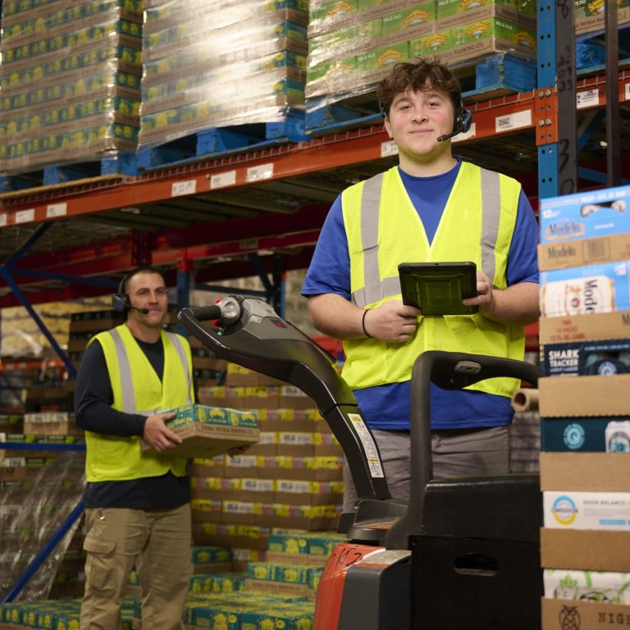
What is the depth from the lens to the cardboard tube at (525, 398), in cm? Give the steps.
Opposite edges: (512, 400), (538, 400)
True size across the view ≈ 4.7 cm
Apparent size = 538 - 512 = 26 px
Focal length ≈ 1530 px
Distance from the camera = focal length × true size / apparent size = 1530 × 4.7 / 26 = 276.6 cm
